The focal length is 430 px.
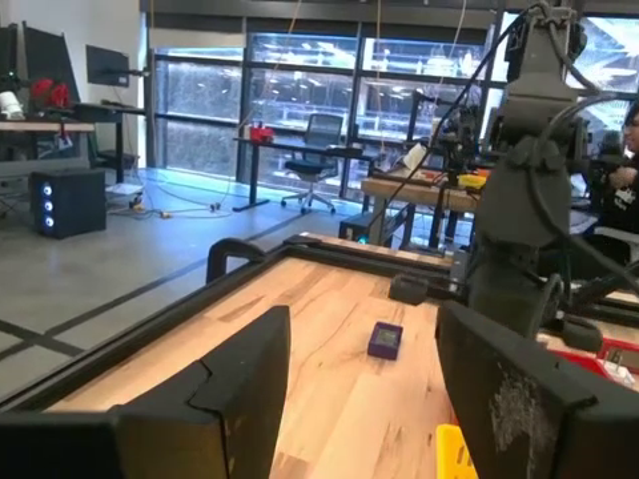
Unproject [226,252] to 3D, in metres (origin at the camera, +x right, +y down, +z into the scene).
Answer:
(-0.157, 0.022, 0.739)

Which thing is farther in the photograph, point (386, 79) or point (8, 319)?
point (386, 79)

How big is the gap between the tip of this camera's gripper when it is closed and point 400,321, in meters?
0.510

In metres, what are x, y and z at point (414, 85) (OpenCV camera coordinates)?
(0.947, -1.531, 4.279)

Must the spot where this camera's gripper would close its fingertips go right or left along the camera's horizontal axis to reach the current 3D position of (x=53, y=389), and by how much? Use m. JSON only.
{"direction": "left", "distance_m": 0.239}

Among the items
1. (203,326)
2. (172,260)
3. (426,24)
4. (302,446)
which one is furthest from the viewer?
(426,24)

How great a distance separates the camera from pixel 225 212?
445.2 cm

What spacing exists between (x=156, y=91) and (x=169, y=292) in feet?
10.975

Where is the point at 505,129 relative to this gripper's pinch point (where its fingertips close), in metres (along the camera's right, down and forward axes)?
(0.149, -0.116, 0.262)

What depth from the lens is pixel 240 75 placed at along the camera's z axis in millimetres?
4744

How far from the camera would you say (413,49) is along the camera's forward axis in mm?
4216

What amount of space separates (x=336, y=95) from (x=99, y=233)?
8.667ft

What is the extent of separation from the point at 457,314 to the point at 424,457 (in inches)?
12.23

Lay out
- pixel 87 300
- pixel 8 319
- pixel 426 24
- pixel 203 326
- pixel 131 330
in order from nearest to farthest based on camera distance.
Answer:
pixel 131 330 → pixel 203 326 → pixel 8 319 → pixel 87 300 → pixel 426 24

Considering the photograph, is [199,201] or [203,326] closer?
[203,326]

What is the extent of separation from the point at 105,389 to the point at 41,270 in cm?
274.3

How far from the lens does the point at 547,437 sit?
61 mm

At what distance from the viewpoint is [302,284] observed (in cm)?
69.8

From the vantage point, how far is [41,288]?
2.430 meters

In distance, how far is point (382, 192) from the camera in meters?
2.072

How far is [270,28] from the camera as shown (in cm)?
455.9

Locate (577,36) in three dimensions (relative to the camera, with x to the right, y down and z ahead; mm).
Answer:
(301, -238, 495)

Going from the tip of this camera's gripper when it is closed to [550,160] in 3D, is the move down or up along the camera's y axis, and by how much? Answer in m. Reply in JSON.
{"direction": "up", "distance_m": 0.077}

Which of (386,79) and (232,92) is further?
(232,92)

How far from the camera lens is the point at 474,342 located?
0.273 feet

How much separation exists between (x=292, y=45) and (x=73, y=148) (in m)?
2.368

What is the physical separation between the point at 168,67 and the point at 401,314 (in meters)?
5.125
